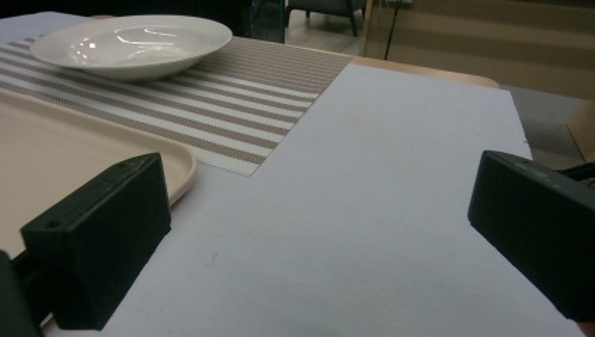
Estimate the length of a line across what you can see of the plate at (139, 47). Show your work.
True size ≈ 19.1 cm
Edges: (30, 48), (219, 48)
Size in pixels = 219 - 30 = 189 px
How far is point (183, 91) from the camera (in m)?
0.325
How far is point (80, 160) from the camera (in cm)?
22.0
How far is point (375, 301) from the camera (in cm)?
14.6
